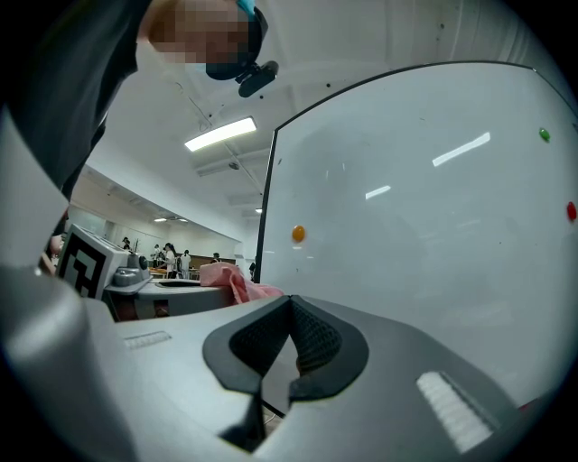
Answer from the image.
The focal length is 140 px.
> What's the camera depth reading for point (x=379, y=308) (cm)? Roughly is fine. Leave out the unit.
16
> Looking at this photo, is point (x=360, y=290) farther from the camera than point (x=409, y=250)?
yes
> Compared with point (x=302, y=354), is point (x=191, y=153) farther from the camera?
yes
